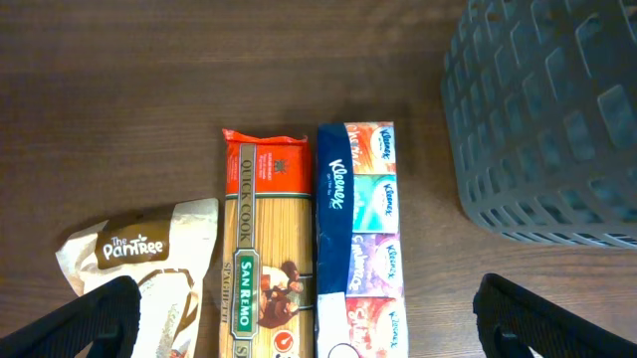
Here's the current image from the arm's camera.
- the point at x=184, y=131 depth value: 14 inches.
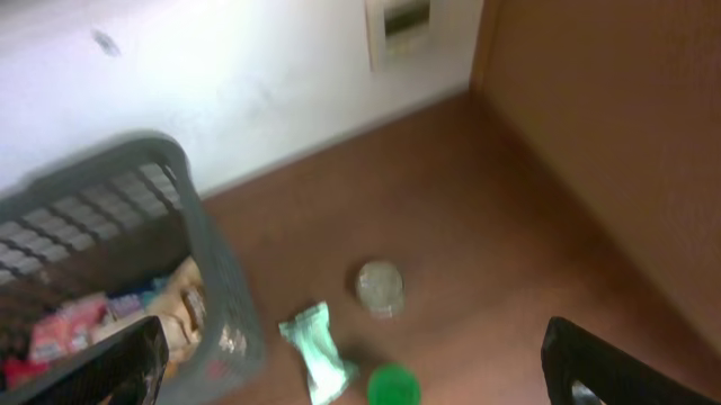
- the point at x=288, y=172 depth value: 28 inches.
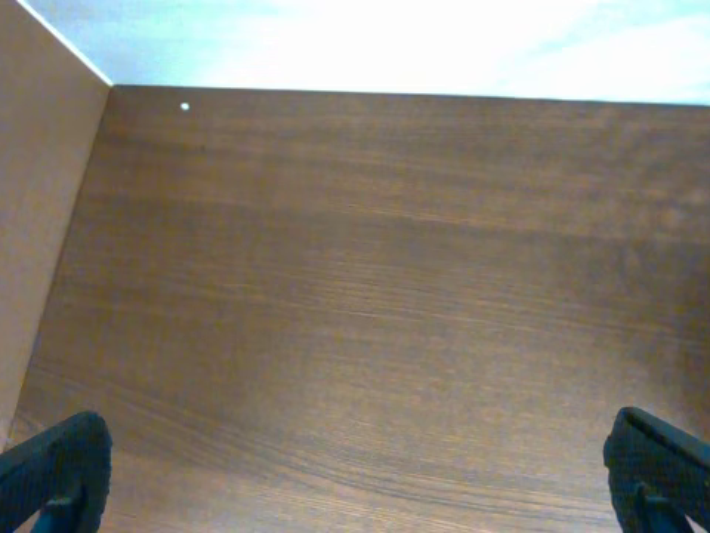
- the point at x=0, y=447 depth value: 21 inches.
